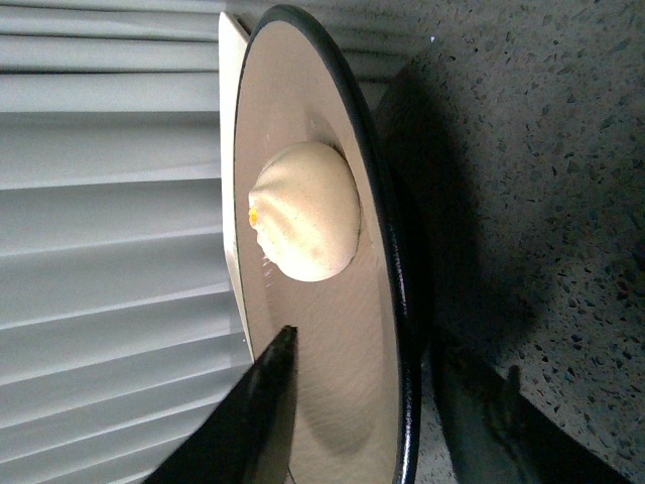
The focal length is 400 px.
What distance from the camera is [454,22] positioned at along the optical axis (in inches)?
4.97

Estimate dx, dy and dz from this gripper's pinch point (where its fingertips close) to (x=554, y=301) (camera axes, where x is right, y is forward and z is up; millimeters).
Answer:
(53, 4, 8)

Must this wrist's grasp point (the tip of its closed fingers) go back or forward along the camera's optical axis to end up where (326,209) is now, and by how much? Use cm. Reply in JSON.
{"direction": "forward", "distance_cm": 4.7}

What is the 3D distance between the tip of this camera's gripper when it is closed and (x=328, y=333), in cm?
11.7

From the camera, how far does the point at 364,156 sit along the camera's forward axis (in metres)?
0.093

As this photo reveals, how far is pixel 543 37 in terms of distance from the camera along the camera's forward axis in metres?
0.098

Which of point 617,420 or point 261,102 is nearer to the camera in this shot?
point 617,420

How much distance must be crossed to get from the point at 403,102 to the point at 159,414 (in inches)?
41.67

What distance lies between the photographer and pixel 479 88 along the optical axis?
120mm

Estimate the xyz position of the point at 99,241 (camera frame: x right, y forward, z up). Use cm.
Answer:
(-35.2, 62.8, 0.9)

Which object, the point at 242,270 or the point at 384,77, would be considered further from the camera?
the point at 242,270

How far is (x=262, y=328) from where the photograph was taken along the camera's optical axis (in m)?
0.269

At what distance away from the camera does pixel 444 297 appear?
14.9 cm

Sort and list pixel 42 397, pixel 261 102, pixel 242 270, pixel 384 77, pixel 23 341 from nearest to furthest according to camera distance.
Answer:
1. pixel 384 77
2. pixel 261 102
3. pixel 242 270
4. pixel 23 341
5. pixel 42 397

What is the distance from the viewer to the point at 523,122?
0.106 metres

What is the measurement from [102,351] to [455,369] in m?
0.856

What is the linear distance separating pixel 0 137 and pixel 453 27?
59.6 centimetres

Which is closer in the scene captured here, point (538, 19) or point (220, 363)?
point (538, 19)

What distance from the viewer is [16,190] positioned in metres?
0.568

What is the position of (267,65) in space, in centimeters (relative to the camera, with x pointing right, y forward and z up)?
(-2.4, 17.7, 8.1)

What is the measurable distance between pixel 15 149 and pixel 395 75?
55.8cm

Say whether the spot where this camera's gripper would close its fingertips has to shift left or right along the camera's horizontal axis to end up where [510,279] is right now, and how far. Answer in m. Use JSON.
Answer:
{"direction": "right", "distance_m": 0.048}

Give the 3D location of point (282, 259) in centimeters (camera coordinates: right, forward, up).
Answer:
(-1.6, 15.9, -0.5)

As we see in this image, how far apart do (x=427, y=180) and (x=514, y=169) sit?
4.1cm

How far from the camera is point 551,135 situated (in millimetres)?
99

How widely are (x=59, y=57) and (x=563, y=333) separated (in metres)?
0.578

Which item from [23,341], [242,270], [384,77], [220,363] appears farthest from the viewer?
[220,363]
